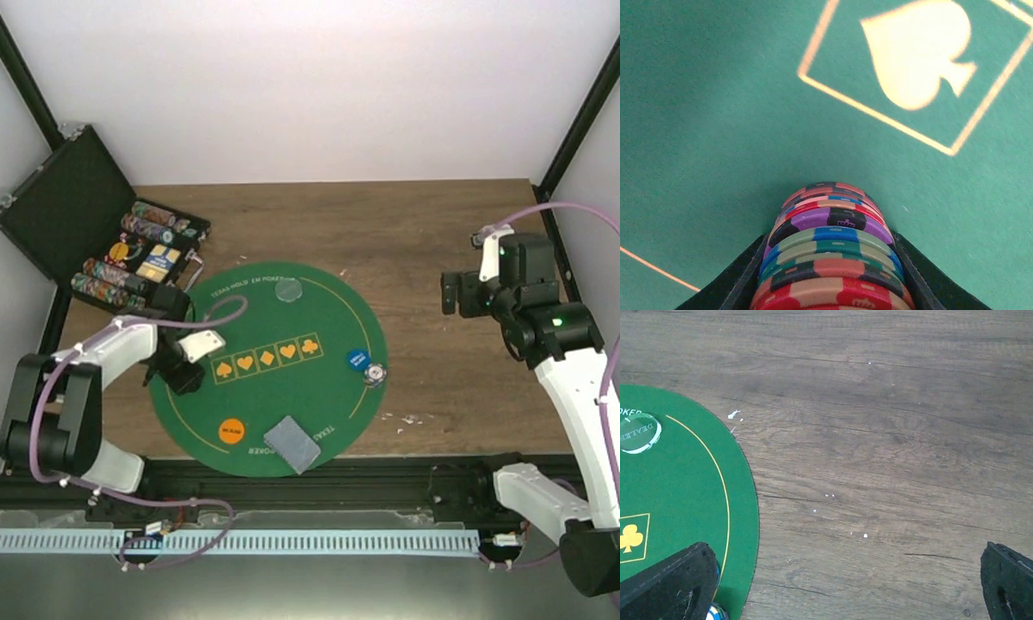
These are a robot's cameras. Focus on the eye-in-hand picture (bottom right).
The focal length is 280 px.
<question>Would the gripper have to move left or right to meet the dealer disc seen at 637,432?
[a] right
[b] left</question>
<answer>[b] left</answer>
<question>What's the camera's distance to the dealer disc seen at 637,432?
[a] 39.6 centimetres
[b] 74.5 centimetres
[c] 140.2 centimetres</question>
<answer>[a] 39.6 centimetres</answer>
